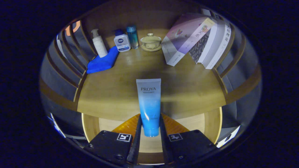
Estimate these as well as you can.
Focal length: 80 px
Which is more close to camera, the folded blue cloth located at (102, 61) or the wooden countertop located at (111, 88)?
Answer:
The wooden countertop is the nearer one.
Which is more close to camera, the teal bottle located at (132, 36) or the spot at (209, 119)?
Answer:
The spot at (209, 119) is the nearer one.
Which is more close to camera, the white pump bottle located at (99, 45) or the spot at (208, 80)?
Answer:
The spot at (208, 80) is the nearer one.
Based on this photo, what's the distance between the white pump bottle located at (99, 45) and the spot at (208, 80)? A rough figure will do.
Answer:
Around 48 cm, point to point.
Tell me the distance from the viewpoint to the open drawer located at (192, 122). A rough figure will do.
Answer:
Somewhere near 23 cm.
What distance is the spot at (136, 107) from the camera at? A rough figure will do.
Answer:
The depth is 18 cm.
